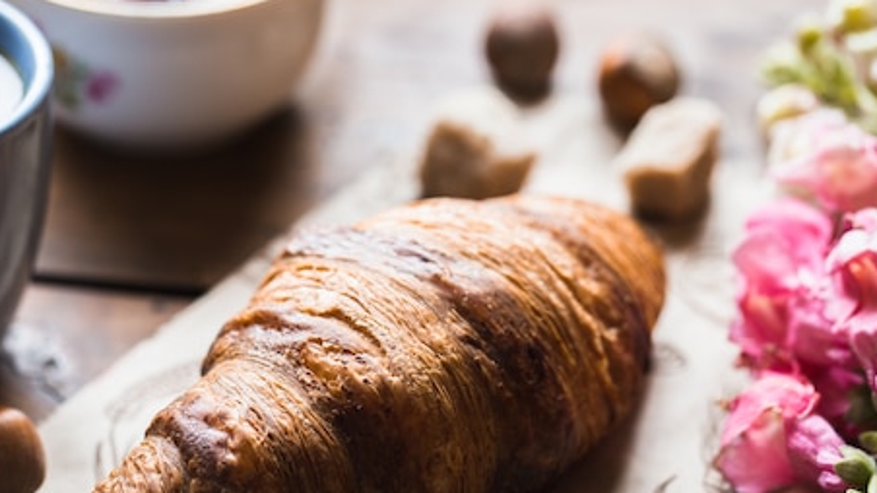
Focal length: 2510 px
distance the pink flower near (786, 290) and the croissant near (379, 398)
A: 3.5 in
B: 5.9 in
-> A
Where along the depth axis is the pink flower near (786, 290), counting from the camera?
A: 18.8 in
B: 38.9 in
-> A
